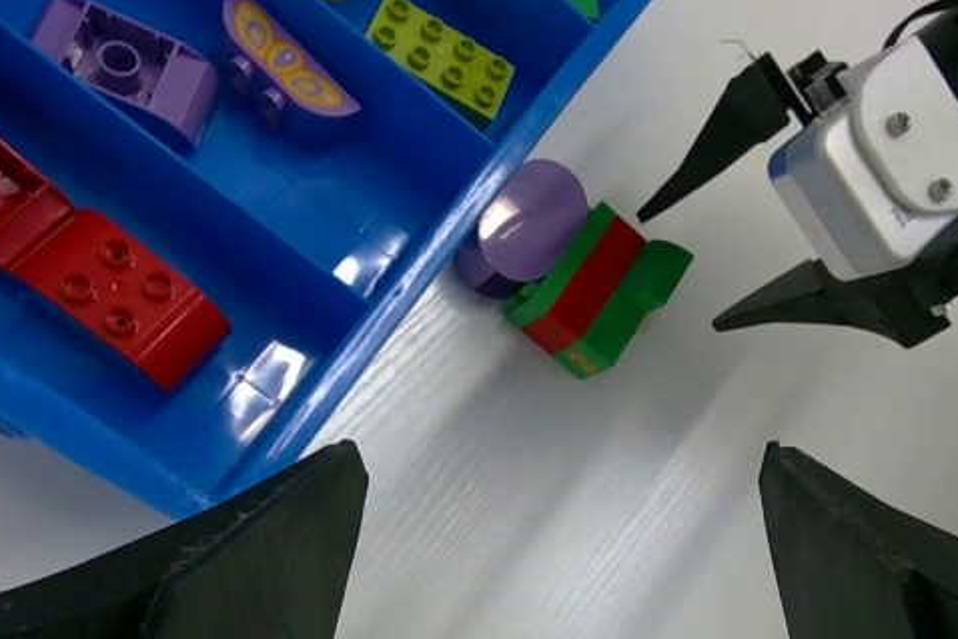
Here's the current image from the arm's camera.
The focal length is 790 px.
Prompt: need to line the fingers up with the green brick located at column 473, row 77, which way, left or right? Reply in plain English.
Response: Left, as far as I can tell.

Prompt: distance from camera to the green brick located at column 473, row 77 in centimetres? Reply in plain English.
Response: It's about 34.8 cm away.

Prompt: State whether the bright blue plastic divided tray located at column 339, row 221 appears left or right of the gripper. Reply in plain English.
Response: I'd say left.

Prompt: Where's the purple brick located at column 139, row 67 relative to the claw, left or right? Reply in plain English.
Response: Pretty sure it's left.

